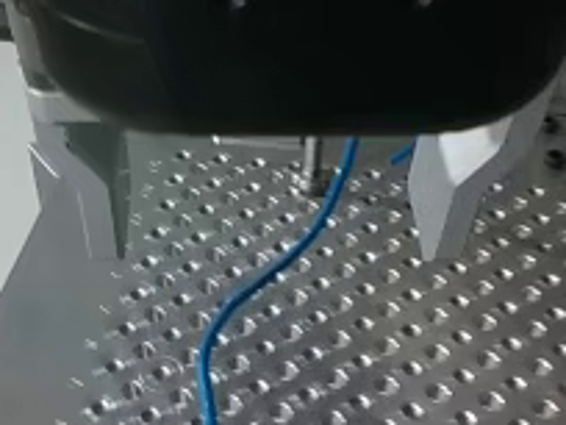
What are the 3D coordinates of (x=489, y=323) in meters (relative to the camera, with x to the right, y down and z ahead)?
(0.088, 0.047, 0.375)

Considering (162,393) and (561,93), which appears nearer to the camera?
(162,393)

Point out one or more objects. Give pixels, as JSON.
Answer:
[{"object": "cable", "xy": [264, 279]}]

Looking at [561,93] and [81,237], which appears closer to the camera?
[81,237]

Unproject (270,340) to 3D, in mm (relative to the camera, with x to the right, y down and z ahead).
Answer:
(-5, 54, 358)

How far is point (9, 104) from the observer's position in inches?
63.62

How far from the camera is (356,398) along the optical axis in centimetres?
34.1

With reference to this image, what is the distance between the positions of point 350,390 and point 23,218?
1.16 m

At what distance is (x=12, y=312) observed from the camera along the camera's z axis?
14.29 inches

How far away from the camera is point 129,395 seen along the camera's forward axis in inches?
13.36

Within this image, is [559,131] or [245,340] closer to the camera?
[245,340]

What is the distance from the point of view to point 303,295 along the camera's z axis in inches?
14.94

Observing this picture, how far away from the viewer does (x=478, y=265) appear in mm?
397

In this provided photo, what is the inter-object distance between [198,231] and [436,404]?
13.6 cm

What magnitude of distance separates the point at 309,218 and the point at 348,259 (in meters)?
0.03

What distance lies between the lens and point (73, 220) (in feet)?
1.33

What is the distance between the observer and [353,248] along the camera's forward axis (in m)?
0.40

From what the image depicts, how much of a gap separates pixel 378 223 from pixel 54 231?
157mm
